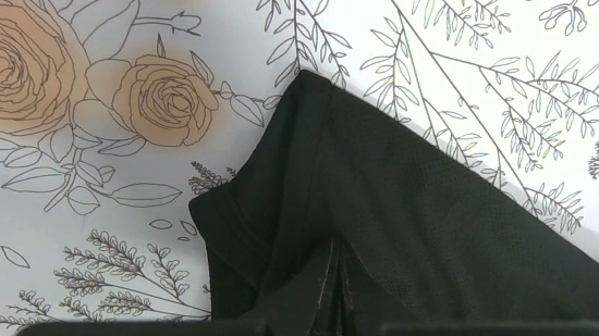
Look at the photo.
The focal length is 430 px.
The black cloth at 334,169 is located 3.0 centimetres from the end effector's fingertips.
